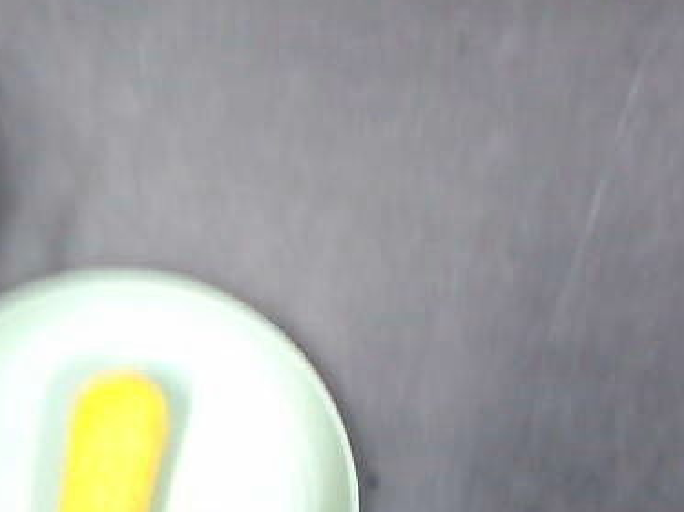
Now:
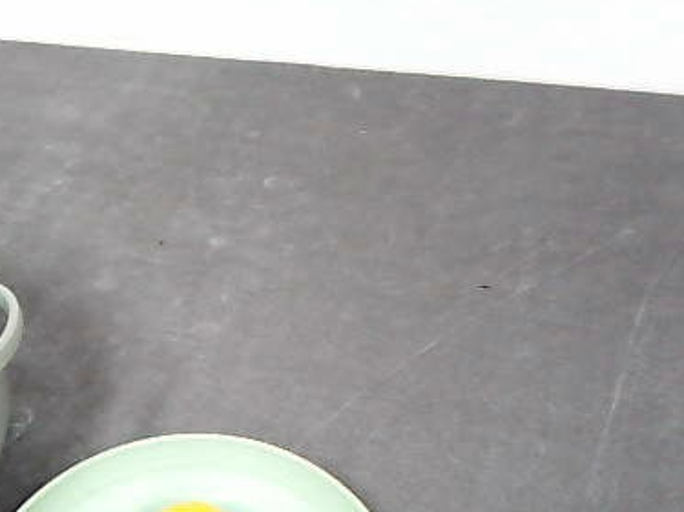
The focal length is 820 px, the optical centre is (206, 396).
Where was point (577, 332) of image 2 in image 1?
[564, 116]
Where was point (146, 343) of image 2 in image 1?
[47, 127]
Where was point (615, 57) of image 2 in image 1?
out of view
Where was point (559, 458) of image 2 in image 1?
[526, 289]
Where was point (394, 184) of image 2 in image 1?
out of view
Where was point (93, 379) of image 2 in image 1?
out of view
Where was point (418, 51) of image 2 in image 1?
out of view
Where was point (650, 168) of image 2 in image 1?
out of view
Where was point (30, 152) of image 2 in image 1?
out of view
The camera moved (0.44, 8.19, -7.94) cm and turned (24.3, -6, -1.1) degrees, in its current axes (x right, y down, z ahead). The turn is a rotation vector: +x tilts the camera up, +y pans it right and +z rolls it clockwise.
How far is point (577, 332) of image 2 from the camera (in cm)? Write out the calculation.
Match in image 1: (564, 116)
Lens distortion: small
With the camera's turn undone = (564, 116) rotated by (-24.3, 6, 1.1) degrees = (653, 477)
Parallax in y = 477 - 332 = 145 px
Pixels from centre = 477 - 396 = 81 px
Depth = (focal length * move down - pixels from centre * move ahead) / parallax = (820 * 8.19 - 81 * (-7.94)) / 145 = (6715.8 - (-643.14)) / 145 = 7358.94 / 145 = 50.8 cm
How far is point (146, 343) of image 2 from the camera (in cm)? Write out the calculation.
Match in image 1: (47, 127)
Lens distortion: small
With the camera's turn undone = (47, 127) rotated by (-24.3, 6, 1.1) degrees = (143, 484)
Parallax in y = 484 - 343 = 141 px
Pixels from centre = 484 - 396 = 88 px
Depth = (focal length * move down - pixels from centre * move ahead) / parallax = (820 * 8.19 - 88 * (-7.94)) / 141 = (6715.8 - (-698.72)) / 141 = 7414.52 / 141 = 52.6 cm
